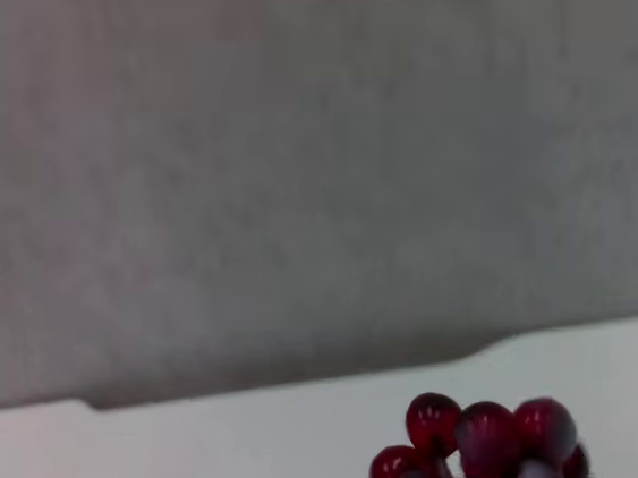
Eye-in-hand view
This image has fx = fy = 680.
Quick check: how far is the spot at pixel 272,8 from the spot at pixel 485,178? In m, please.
approx 0.177 m
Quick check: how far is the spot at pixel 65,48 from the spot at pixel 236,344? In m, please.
approx 0.257 m
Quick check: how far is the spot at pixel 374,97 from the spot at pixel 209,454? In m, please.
approx 0.268 m
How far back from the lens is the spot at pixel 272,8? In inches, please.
Somewhere near 17.4 in.
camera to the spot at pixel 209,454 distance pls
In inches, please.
Depth: 18.9 in.
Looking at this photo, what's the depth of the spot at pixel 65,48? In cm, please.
Looks like 49.0 cm.
